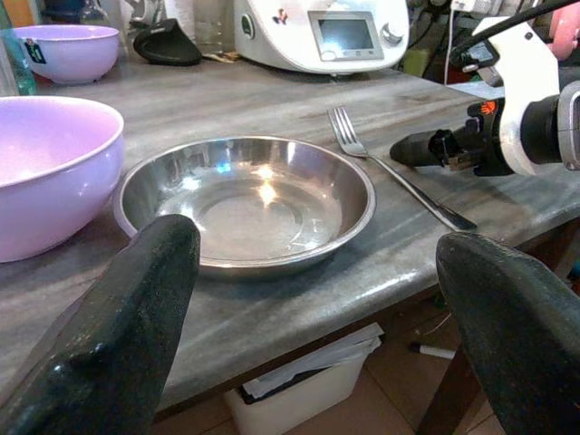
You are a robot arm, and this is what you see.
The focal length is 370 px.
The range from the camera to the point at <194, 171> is 0.268 m.
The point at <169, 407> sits 0.158 m from the camera.
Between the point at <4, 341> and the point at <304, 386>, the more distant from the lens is the point at <304, 386>.
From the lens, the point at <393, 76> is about 0.638 m away.
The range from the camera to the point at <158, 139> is 0.364 m.
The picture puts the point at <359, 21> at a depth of 0.596 m.
